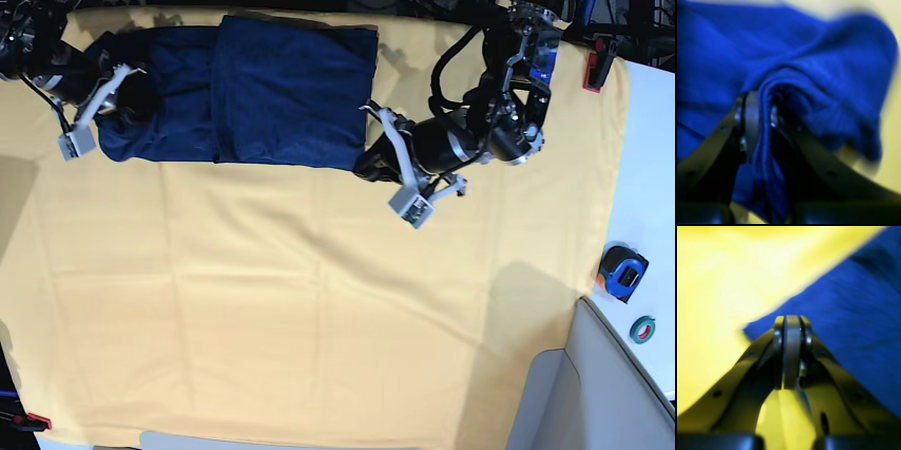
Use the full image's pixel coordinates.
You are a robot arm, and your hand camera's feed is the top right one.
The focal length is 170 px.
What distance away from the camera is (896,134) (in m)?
0.131

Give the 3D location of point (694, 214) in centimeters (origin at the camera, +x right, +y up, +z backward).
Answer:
(-2.0, -2.2, -3.4)

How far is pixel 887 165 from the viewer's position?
132 mm

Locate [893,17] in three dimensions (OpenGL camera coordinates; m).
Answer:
(0.074, 0.067, -0.128)

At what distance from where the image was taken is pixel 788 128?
8.4cm

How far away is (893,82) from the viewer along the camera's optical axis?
12.6 centimetres

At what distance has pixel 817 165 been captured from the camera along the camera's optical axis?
0.063 meters

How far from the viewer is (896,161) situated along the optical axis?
5.19 inches

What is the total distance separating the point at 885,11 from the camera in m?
0.129

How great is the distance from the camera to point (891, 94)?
127 millimetres

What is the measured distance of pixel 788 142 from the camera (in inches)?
3.19
